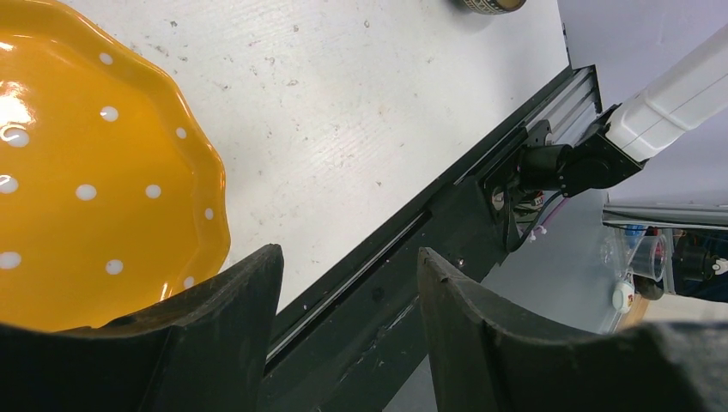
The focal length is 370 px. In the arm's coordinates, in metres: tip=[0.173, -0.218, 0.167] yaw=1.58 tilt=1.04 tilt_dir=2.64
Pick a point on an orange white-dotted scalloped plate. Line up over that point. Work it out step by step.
Orange white-dotted scalloped plate: pixel (114, 235)
Where the gripper would land: (217, 227)
Offset right in the image ≈ -0.069 m
Offset up in the image ≈ 0.002 m
Image right, in the arm's axes = (cos(yaw), sin(yaw)) = (cos(1.58), sin(1.58)) = (-0.009, 1.000)
Image up, in the arm's axes = (-sin(yaw), cos(yaw)) = (-1.000, -0.009)
Move = offset right * image right + offset up * image up = -0.069 * (-0.009, 1.000) + 0.002 * (-1.000, -0.009) = (-0.001, -0.069) m
Goal = tip + move = (0.173, -0.218) + (-0.001, -0.069) = (0.172, -0.287) m
Distance to move = sqrt((-0.001)^2 + (-0.069)^2) = 0.069 m
Lined up before moving (within 0.02 m)? 0.069 >= 0.02, so no
